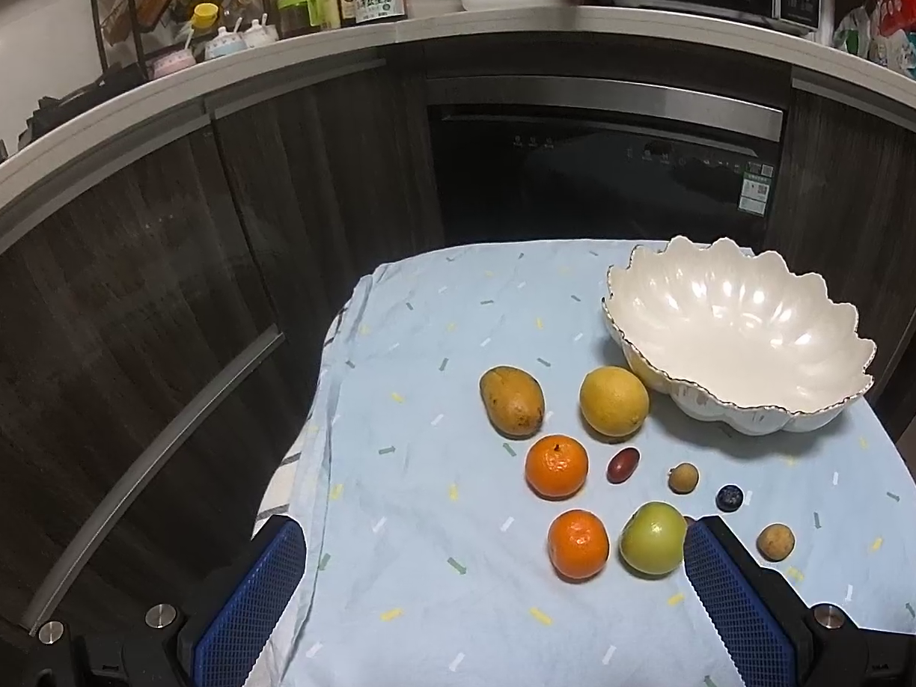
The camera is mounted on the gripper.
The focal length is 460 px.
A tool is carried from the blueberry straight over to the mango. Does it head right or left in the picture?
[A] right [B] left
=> [B] left
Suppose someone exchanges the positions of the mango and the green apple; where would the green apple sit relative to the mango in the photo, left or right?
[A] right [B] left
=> [B] left
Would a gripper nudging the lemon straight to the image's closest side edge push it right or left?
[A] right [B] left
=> [A] right
